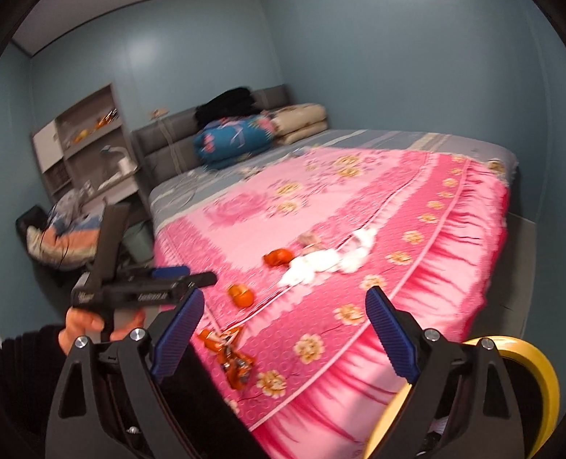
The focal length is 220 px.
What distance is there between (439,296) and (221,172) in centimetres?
161.1

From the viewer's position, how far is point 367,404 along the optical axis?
21.6 cm

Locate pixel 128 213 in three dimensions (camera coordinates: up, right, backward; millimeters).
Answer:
(15, -155, -185)

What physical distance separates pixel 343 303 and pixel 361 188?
19.12 inches

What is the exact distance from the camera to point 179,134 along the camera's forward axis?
6.083 feet

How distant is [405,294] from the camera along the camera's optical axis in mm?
352

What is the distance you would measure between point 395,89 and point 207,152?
156.5 cm

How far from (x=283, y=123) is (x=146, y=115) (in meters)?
1.372

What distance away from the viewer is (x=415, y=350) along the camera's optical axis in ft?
0.213

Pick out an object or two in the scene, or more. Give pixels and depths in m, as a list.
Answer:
- wrapper [229, 354]: 0.305 m

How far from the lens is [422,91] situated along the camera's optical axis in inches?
45.98

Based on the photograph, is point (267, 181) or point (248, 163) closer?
point (267, 181)

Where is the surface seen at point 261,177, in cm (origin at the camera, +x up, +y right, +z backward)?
(27.4, -11.2, -114.6)

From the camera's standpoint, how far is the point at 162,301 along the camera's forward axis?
17.9 cm

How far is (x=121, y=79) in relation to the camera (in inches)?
54.38

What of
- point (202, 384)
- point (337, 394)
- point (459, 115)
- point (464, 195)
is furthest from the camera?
point (459, 115)

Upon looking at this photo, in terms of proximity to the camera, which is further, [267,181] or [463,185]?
[267,181]

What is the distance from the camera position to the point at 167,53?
1.534 meters
